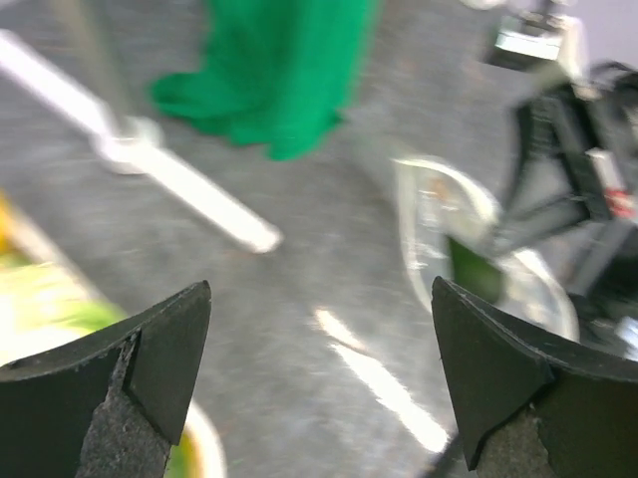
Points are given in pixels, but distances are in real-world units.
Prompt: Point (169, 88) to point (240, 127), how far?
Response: roughly 0.083 meters

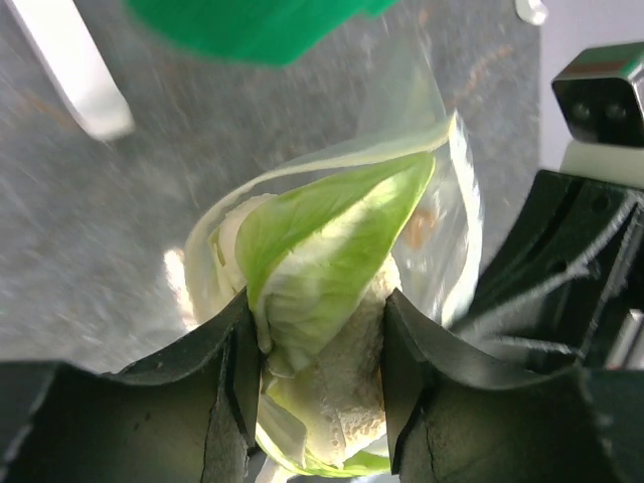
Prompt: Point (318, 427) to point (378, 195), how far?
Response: roughly 0.076 meters

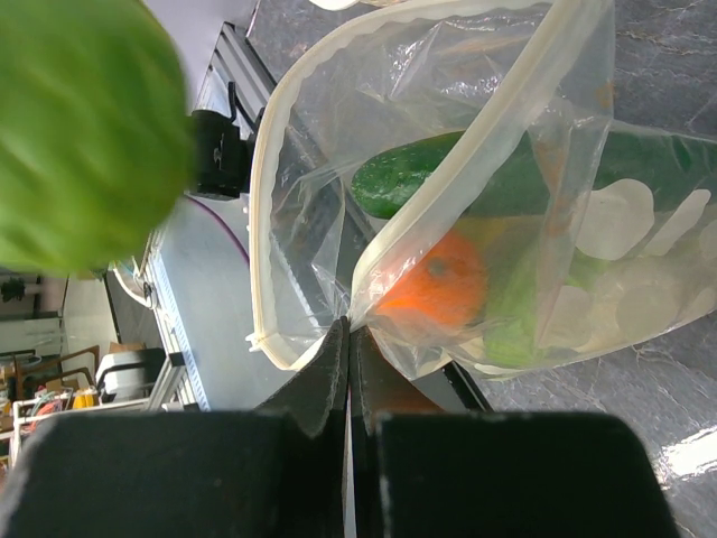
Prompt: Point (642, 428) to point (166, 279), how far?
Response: roughly 0.845 meters

